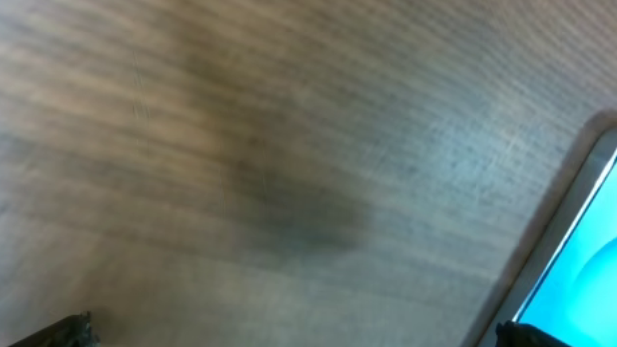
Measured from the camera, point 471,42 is 10 cm away.
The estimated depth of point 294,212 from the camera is 10 cm.
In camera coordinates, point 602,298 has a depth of 15 cm.
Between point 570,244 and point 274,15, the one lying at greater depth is point 570,244.
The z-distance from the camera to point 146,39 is 8 cm.
